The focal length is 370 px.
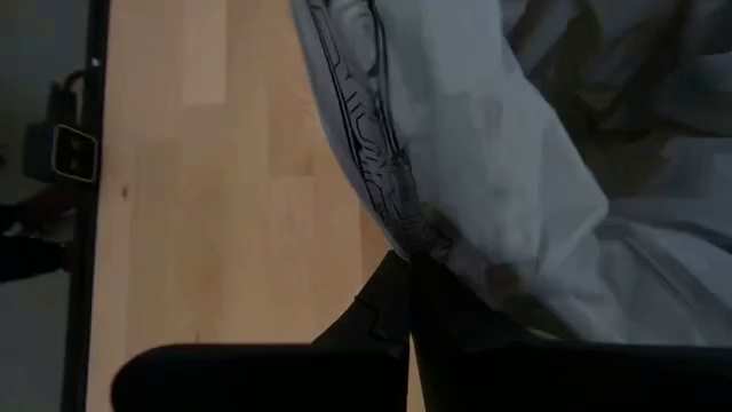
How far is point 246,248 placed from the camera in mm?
349

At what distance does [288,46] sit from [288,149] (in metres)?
0.111

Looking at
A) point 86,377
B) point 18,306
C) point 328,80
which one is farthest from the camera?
point 18,306

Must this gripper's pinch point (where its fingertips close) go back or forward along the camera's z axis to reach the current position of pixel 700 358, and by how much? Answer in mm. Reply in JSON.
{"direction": "back", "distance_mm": 74}

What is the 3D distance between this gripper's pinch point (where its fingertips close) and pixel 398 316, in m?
0.040

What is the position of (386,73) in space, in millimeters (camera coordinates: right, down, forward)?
(4, -34, 95)

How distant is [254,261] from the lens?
348mm

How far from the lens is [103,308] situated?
0.339m

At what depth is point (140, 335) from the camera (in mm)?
336

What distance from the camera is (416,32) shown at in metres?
0.089

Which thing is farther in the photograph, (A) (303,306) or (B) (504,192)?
(A) (303,306)

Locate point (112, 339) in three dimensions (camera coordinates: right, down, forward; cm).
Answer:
(-23.3, 12.0, 33.5)

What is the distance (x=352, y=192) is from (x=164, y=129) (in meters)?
0.196

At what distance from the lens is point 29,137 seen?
11.95 inches

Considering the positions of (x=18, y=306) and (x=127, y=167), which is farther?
(x=18, y=306)

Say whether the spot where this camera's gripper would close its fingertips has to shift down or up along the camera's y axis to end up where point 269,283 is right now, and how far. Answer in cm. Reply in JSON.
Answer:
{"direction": "down", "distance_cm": 5.2}

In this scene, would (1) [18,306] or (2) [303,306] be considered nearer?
(2) [303,306]

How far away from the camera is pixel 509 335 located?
2.41 inches

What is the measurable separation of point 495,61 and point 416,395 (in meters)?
0.315

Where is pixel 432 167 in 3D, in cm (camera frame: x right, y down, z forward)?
(1.7, -1.1, 10.0)

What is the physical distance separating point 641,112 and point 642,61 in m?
0.028

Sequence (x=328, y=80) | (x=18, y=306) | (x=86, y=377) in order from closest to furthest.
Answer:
(x=328, y=80) < (x=86, y=377) < (x=18, y=306)

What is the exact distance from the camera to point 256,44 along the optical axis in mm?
382

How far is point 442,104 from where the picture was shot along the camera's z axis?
9.4cm

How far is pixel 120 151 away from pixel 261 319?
0.213 m

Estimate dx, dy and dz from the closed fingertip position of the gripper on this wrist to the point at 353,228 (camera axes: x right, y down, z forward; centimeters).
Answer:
(-2.5, 0.1, 24.6)

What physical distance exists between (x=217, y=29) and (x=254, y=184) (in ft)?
0.561
